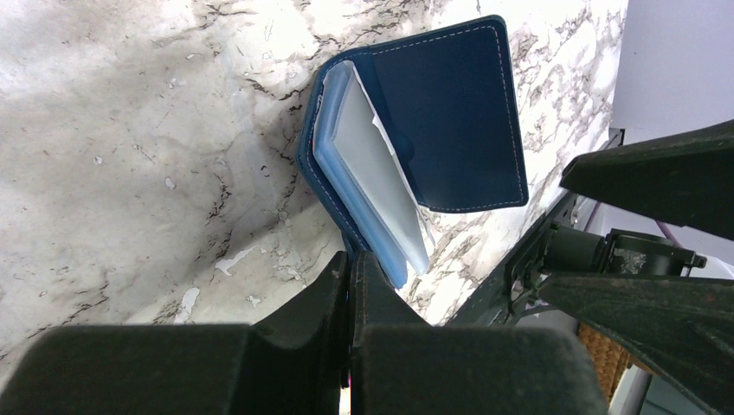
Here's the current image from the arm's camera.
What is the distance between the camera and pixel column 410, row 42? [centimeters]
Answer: 16.6 centimeters
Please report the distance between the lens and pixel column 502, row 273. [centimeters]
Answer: 40.8 centimeters
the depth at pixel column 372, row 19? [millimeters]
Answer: 191 millimeters
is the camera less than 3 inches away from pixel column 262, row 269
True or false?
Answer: False
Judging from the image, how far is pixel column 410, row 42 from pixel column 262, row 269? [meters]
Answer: 0.125 meters
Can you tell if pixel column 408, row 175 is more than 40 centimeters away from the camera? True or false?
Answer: False
